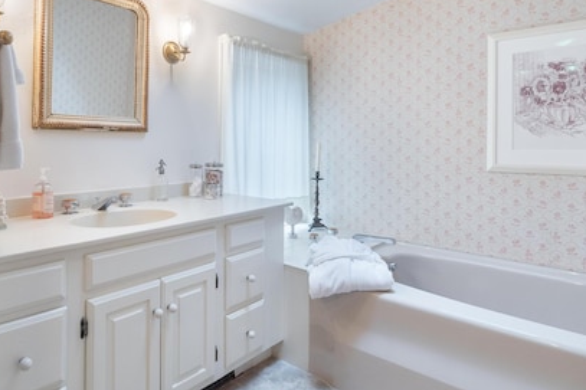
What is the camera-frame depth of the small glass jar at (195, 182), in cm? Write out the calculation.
Edges: (196, 163), (194, 196)
Physical size across the line of sight ≈ 19.9 cm
Size in pixels = √((196 − 194)² + (196 − 163)²) = 33 px
Focal length ≈ 380 px
Distance = focal length × physical size / size in pixels = 380 × 19.9 / 33 = 229.2 cm
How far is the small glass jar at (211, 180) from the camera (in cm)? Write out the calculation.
Edges: (213, 162), (212, 198)
Physical size across the line of sight ≈ 21.1 cm
Size in pixels = √((213 − 212)² + (198 − 162)²) = 36 px
Distance = focal length × physical size / size in pixels = 380 × 21.1 / 36 = 222.7 cm
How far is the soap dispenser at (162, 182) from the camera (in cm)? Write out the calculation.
Edges: (160, 159), (161, 200)
Physical size across the line of sight ≈ 22.9 cm
Size in pixels = √((161 − 160)² + (200 − 159)²) = 41 px
Distance = focal length × physical size / size in pixels = 380 × 22.9 / 41 = 212.2 cm
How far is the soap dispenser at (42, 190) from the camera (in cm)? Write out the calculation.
Edges: (42, 167), (42, 219)
Physical size across the line of sight ≈ 21.3 cm
Size in pixels = 219 − 167 = 52 px
Distance = focal length × physical size / size in pixels = 380 × 21.3 / 52 = 155.7 cm
